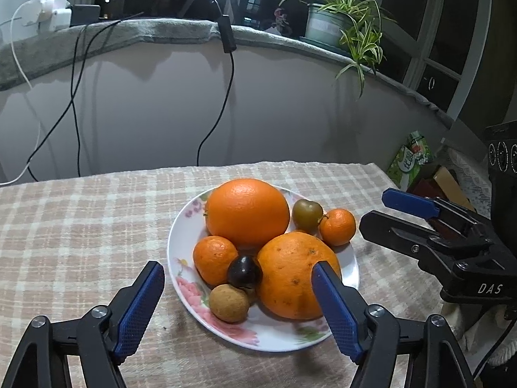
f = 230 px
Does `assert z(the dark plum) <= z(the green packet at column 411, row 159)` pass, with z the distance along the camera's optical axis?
Yes.
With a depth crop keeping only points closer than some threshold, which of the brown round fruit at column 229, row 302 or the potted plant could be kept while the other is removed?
The brown round fruit.
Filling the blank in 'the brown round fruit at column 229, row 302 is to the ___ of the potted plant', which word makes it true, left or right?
Left.
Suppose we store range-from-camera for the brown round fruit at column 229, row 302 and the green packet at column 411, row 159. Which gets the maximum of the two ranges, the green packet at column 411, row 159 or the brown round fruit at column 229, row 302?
The green packet.
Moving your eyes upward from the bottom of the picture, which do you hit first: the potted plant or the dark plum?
The dark plum.
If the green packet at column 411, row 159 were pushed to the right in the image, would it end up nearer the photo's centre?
No.
